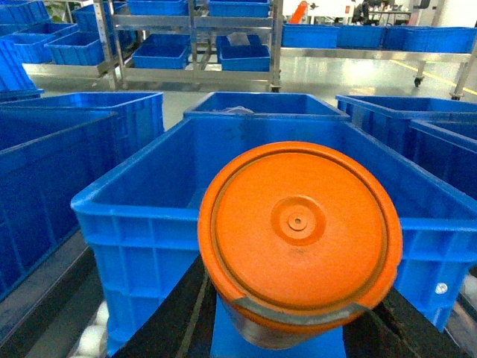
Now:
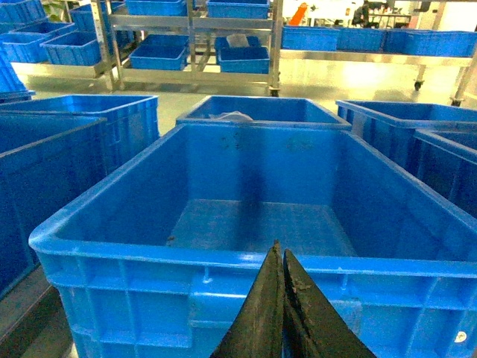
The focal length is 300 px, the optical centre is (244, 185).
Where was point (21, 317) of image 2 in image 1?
[51, 288]
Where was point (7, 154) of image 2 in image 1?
[31, 142]
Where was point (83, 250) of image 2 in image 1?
[119, 211]
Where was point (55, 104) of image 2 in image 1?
[64, 101]
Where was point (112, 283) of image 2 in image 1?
[142, 241]
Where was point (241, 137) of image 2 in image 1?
[245, 128]
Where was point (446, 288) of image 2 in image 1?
[428, 242]
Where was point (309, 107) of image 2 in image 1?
[310, 101]
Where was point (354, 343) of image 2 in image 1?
on the gripper
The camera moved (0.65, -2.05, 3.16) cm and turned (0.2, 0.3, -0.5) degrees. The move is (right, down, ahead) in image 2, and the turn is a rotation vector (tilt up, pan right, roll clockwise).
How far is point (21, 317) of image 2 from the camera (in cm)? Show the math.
Same point in image 1: (51, 288)
Lens distortion: small
Without the rotation = (51, 288) rotated by (-0.2, -0.3, 0.5) degrees = (48, 288)
Shift in y = 288 - 317 = -29 px
Pixels from centre = 288 - 185 = 103 px
Depth = (focal length * move down - pixels from centre * move ahead) / shift = (300 * (-2.05) - 103 * 3.16) / (-29) = (-615 - 325.48) / (-29) = -940.48 / (-29) = 32.4 cm
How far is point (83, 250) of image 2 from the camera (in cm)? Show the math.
Same point in image 1: (119, 211)
Lens distortion: small
Without the rotation = (119, 211) rotated by (-0.2, -0.3, 0.5) degrees = (117, 211)
Shift in y = 211 - 250 = -39 px
Pixels from centre = 211 - 185 = 26 px
Depth = (focal length * move down - pixels from centre * move ahead) / shift = (300 * (-2.05) - 26 * 3.16) / (-39) = (-615 - 82.16) / (-39) = -697.16 / (-39) = 17.9 cm
